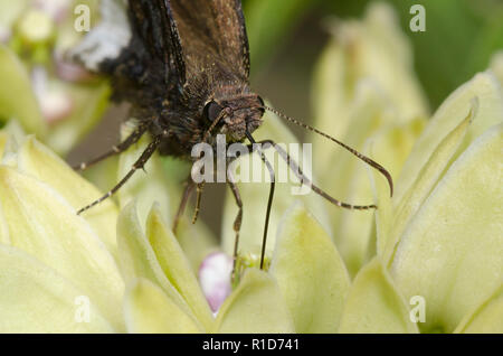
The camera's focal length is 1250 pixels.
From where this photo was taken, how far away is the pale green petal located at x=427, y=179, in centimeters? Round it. 7 cm
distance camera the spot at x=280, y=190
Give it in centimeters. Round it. 8 cm
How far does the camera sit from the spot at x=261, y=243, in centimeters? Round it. 8 cm
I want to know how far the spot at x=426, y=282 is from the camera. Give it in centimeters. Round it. 7 cm
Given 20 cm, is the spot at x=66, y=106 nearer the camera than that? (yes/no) Yes
